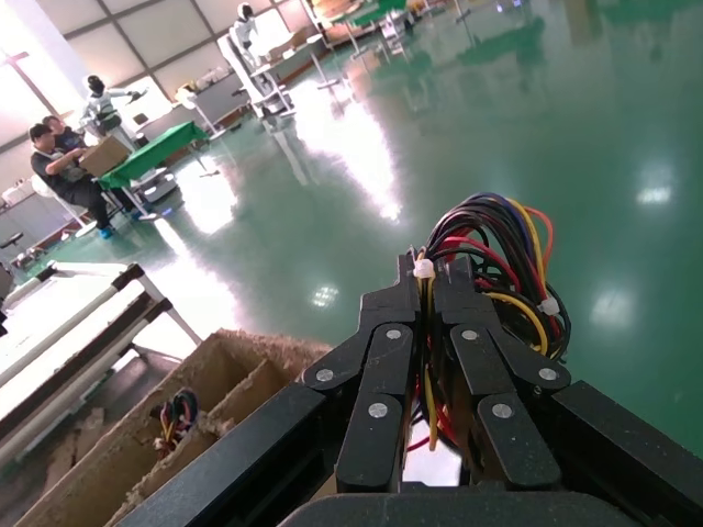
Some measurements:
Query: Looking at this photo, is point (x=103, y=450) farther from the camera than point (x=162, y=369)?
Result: no
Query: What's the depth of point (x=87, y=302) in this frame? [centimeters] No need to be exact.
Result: 122
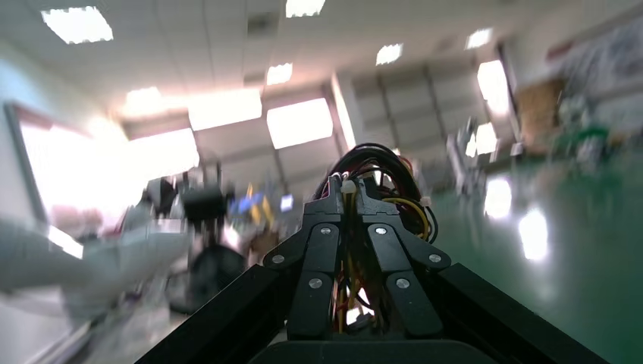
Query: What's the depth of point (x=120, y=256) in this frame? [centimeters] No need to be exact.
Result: 57
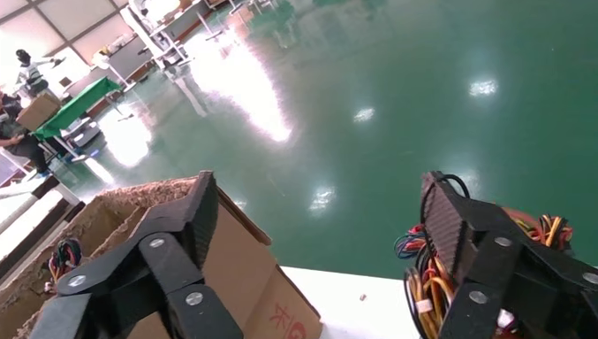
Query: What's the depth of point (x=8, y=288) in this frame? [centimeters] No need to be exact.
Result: 47
